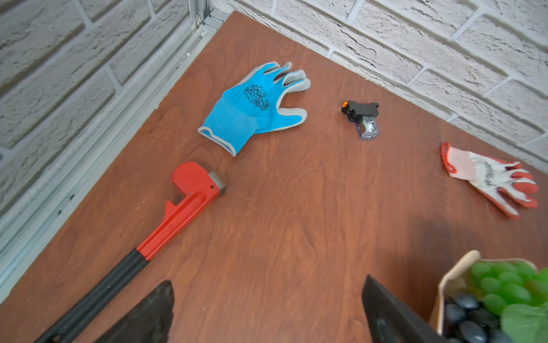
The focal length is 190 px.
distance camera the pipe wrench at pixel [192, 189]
approx. 23.8 centimetres
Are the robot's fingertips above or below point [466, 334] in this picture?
above
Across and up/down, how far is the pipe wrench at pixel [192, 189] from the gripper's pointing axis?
9.6 centimetres left; 3.4 centimetres down
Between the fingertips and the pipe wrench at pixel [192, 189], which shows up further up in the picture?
the pipe wrench at pixel [192, 189]
